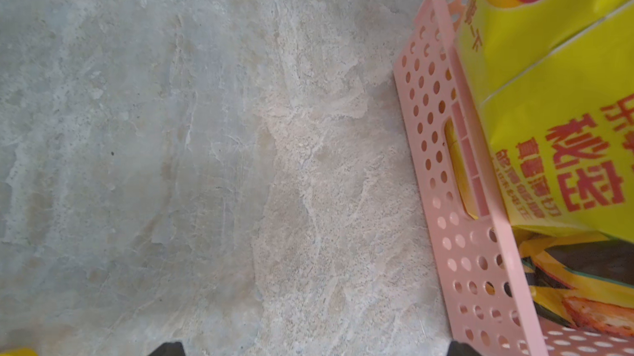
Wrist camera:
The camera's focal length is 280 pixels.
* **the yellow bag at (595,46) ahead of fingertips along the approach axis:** 57 millimetres
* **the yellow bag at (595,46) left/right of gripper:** right
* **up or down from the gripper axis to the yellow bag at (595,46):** up
